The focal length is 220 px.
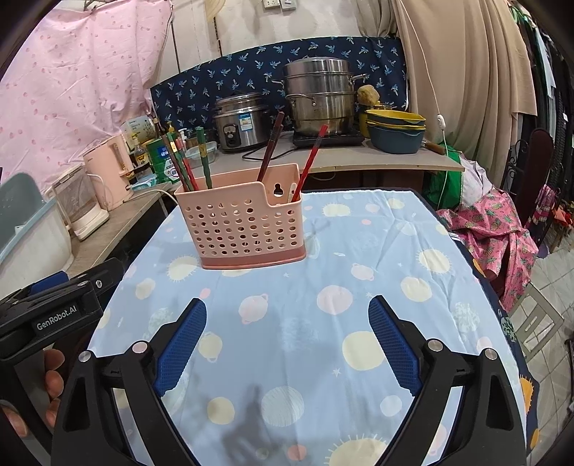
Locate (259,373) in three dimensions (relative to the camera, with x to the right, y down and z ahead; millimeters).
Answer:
(-33, 153, 222)

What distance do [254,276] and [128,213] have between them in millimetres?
491

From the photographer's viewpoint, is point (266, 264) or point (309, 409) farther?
point (266, 264)

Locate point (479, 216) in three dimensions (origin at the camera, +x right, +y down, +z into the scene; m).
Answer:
(0.751, -0.096, 0.634)

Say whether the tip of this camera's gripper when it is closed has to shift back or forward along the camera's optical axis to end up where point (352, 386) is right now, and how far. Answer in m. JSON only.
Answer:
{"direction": "forward", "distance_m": 0.066}

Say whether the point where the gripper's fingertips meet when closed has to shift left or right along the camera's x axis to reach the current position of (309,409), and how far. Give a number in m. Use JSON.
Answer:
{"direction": "right", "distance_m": 0.021}

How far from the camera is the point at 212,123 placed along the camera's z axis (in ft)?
3.661

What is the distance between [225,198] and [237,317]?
6.49 inches

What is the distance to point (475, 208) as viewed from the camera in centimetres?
64.3

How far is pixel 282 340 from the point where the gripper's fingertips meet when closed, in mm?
152

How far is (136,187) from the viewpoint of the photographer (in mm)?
722

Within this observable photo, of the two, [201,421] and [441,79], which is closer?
[201,421]

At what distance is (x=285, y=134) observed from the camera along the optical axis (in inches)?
43.05

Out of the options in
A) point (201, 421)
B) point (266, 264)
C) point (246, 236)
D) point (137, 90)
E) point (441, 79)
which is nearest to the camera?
point (201, 421)

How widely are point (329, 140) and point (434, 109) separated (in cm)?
64.9

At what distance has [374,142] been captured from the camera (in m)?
0.744

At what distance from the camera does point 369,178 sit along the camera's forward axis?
0.762 meters

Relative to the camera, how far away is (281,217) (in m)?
0.320

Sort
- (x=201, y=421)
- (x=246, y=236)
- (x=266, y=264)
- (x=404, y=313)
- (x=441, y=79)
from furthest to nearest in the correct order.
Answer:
(x=441, y=79) > (x=266, y=264) > (x=246, y=236) > (x=404, y=313) > (x=201, y=421)

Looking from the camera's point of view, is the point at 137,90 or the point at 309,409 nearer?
the point at 309,409

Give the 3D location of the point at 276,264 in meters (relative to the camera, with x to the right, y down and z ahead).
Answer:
(-0.019, 0.039, 0.361)

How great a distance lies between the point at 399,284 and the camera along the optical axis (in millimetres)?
293

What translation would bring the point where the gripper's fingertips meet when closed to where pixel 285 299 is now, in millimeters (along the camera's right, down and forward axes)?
(-6, 45, 174)

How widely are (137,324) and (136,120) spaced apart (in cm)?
119.0

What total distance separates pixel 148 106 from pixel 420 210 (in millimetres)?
1474

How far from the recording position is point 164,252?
42.0 cm

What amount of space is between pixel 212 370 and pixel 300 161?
65.7 cm
